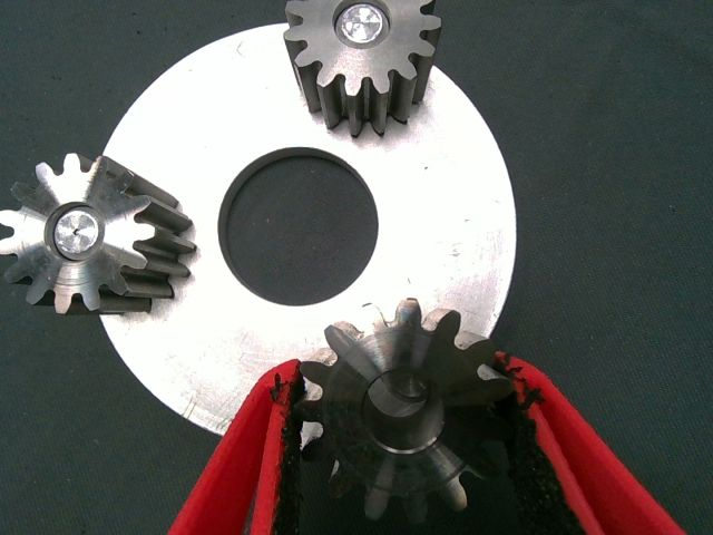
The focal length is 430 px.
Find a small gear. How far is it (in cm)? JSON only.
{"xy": [95, 242], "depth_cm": 11.5}
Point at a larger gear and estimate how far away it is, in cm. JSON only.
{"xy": [402, 411], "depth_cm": 8.7}
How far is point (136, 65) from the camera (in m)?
0.156
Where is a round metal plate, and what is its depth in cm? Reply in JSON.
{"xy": [226, 108], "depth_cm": 14.4}
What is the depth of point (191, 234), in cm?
14.0
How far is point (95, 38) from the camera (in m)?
0.158
